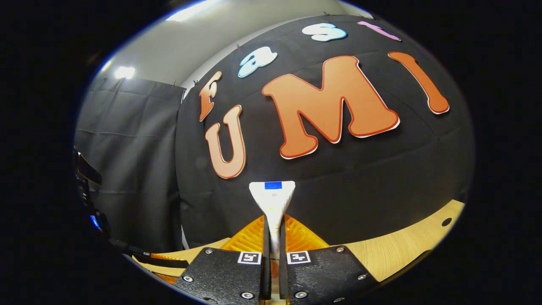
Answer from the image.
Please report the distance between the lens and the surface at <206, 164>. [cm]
That's 66.9 cm.
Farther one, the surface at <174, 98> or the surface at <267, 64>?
The surface at <174, 98>.
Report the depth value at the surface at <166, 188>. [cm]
Maybe 60.0 cm.
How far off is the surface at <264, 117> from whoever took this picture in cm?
It's about 44.8 cm away.
